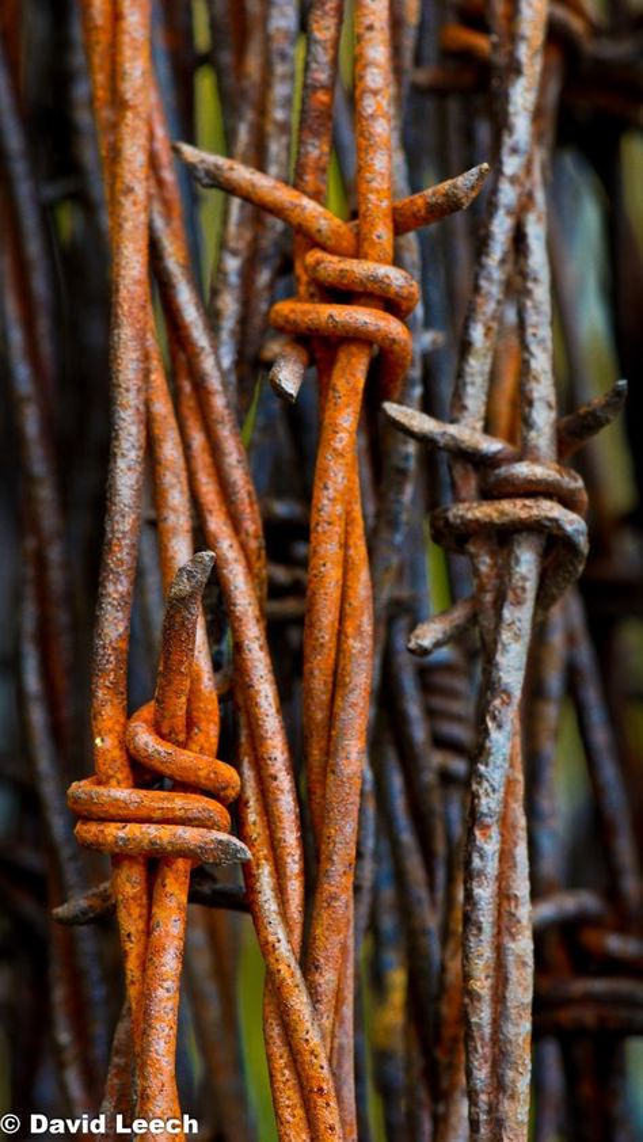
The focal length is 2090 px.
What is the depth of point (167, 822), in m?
0.150
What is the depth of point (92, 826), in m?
0.150
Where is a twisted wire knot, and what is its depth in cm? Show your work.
Location: (166, 761)
Edge pixels: (155, 856), (201, 552)
Span in the image = √((201 − 155)² + (856 − 552)²) = 307 px
Actual span ≈ 2.2 cm
Depth = focal length × actual span / span in the image = 2090 × 2.2 / 307 = 15.0 cm
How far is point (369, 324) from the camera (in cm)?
15.9
